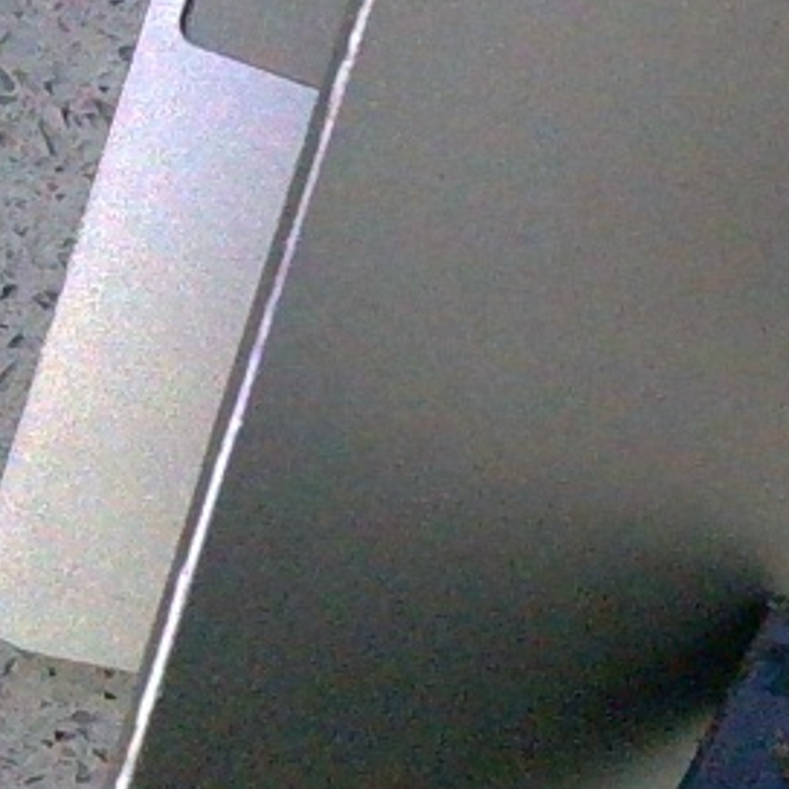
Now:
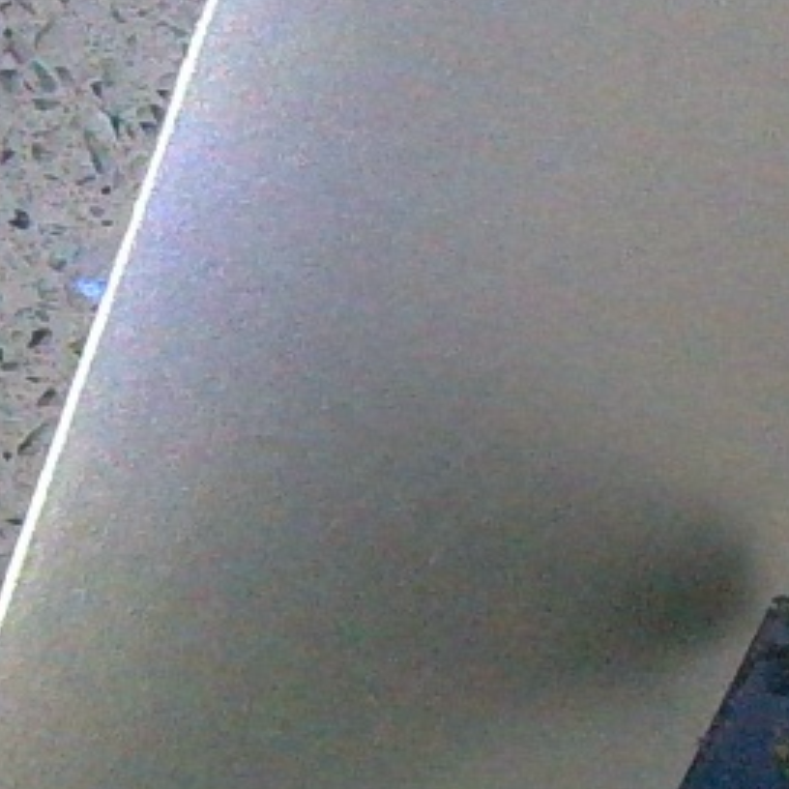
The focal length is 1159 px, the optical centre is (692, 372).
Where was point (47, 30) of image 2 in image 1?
[6, 39]
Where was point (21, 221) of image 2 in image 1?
out of view
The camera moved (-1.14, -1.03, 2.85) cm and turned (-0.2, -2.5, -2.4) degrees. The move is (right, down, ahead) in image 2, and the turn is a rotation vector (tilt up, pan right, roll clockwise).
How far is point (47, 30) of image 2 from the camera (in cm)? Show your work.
Same point in image 1: (6, 39)
Lens distortion: too large to triangulate
Depth ≈ 10.9 cm
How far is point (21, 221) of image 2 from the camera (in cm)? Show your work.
Same point in image 1: out of view, so can't triangulate
Depth ≈ 11.0 cm
